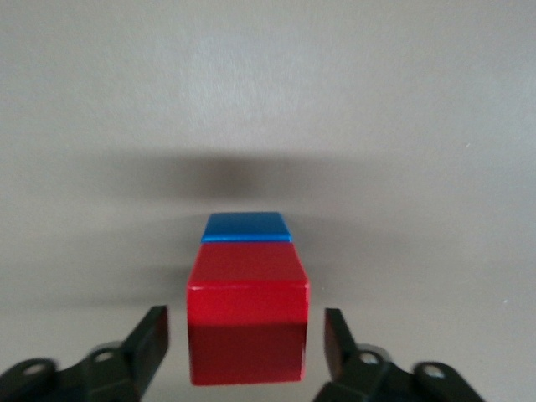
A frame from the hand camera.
Distance, please: fingertips to the blue block at (228,226). A rough figure will do.
2 inches.
